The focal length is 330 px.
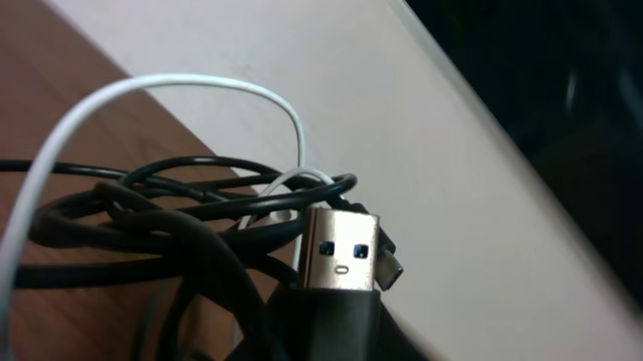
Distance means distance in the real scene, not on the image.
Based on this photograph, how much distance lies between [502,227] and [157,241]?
601 millimetres

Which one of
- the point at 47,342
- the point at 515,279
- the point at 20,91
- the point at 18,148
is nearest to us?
the point at 47,342

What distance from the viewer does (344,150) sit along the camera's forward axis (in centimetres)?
53.7

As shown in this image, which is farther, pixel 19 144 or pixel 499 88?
pixel 499 88

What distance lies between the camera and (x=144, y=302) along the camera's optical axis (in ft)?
1.091

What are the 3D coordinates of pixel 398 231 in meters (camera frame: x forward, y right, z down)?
(0.594, 0.135, 0.091)

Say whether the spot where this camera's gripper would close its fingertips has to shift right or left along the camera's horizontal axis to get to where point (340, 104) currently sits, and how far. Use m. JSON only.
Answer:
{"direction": "right", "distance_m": 0.025}

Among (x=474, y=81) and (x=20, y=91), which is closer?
(x=20, y=91)

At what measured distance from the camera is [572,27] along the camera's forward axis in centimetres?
44.9

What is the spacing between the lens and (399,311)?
686 mm

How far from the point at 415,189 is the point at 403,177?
29 millimetres

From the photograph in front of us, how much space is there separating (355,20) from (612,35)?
1.172 feet

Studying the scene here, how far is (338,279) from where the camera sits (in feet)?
0.250

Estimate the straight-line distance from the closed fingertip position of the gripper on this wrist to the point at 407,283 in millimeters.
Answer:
602

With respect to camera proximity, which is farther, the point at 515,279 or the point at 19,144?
the point at 515,279

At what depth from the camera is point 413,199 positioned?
56.2 centimetres

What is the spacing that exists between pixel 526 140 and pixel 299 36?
39.7cm

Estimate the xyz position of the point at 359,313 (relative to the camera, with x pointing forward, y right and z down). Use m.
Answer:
(0.074, 0.008, 0.030)

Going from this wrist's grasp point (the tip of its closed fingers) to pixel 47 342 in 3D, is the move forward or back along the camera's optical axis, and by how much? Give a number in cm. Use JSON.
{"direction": "forward", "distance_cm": 16.4}

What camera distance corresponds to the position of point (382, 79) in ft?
1.574

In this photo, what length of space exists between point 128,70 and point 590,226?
0.824 meters

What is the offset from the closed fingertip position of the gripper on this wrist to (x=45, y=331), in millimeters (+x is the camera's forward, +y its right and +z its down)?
(167, -225, 89)

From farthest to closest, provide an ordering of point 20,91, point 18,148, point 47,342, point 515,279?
point 515,279, point 20,91, point 18,148, point 47,342

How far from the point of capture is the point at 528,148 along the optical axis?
0.533 meters

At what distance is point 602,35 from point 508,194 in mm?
255

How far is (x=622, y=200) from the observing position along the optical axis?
54.9cm

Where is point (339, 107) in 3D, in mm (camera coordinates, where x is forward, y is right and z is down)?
(506, 23, -114)
